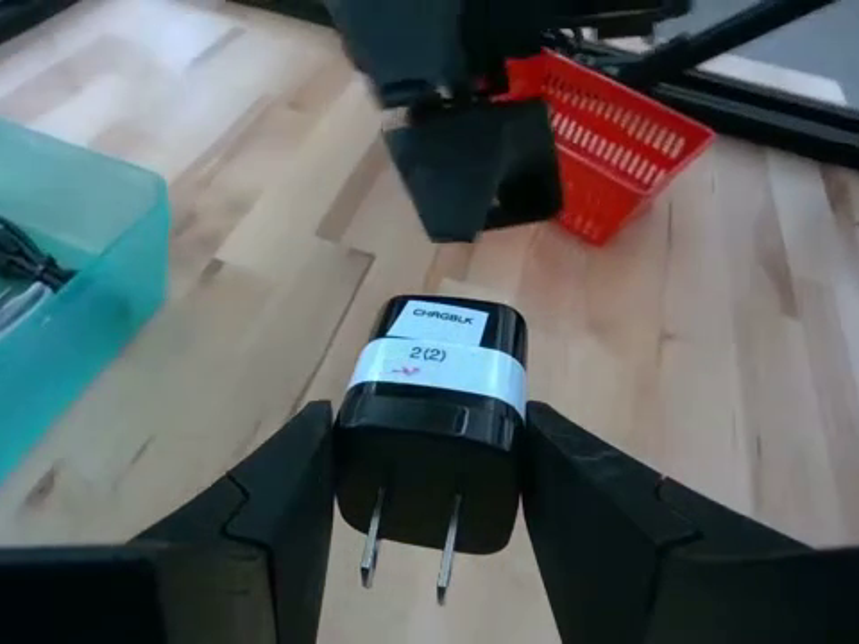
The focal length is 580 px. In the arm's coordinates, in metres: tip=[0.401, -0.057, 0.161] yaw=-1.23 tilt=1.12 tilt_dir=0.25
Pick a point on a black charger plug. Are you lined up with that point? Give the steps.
Black charger plug: pixel (432, 430)
Spot straight below the gripper: (427, 428)
Error right in the image ≈ -0.004 m
Error up in the image ≈ -0.011 m
Image right, in the arm's axes = (cos(yaw), sin(yaw)) = (cos(-1.23), sin(-1.23)) = (0.334, -0.942)
Image up, in the arm's axes = (-sin(yaw), cos(yaw)) = (0.942, 0.334)
Move = error right × image right + error up × image up = -0.004 × (0.334, -0.942) + (-0.011) × (0.942, 0.334) = (-0.012, 0.000) m
Target = tip + move = (0.401, -0.057) + (-0.012, 0.000) = (0.389, -0.057) m
Distance to move = √((-0.012)² + 0.000²) = 0.012 m
Lined up (within 0.02 m)? 0.012 < 0.02, so yes
